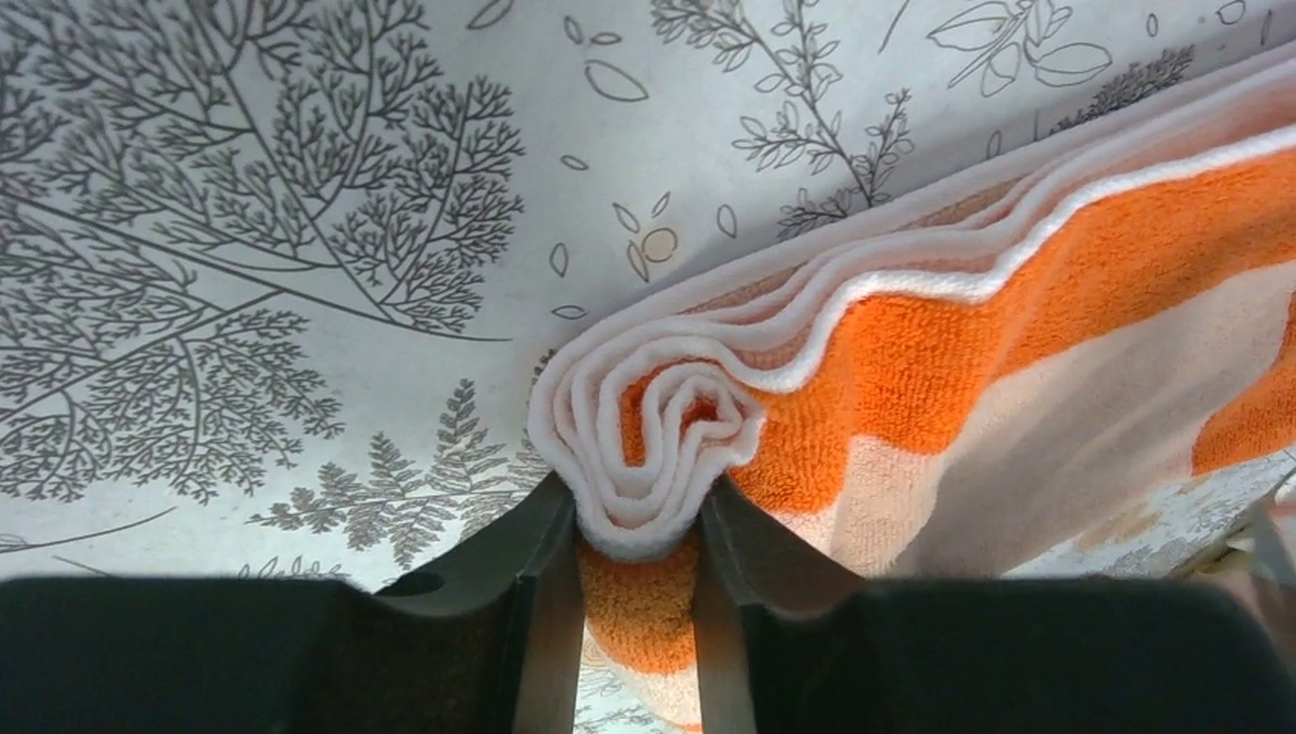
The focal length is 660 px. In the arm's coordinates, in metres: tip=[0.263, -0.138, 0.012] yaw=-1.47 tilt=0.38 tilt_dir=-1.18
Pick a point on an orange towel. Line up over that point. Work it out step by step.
Orange towel: pixel (1001, 355)
Going straight down, the gripper lands at: (624, 427)
Gap right in the picture ≈ 0.081 m
Gap up in the picture ≈ 0.019 m
Picture right, in the arm's axes = (cos(yaw), sin(yaw)) = (cos(-1.47), sin(-1.47)) = (0.101, -0.995)
Picture up, in the arm's axes = (-sin(yaw), cos(yaw)) = (0.995, 0.101)
Move = gap right * picture right + gap up * picture up = 0.081 * (0.101, -0.995) + 0.019 * (0.995, 0.101) = (0.027, -0.079) m
Goal = tip + move = (0.263, -0.138) + (0.027, -0.079) = (0.290, -0.217) m
Distance to move = sqrt(0.027^2 + (-0.079)^2) = 0.083 m
Lined up already (within 0.02 m)? 0.083 >= 0.02, so no
